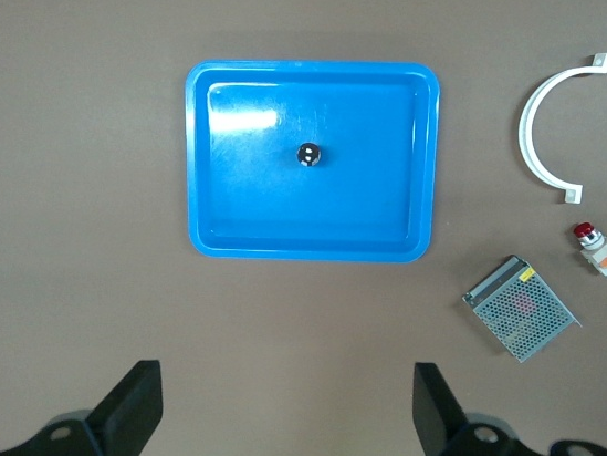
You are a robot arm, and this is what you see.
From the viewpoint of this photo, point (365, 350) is 64.8 centimeters away.
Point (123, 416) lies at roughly 12.3 centimeters from the camera.
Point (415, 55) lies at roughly 56.7 centimeters from the camera.
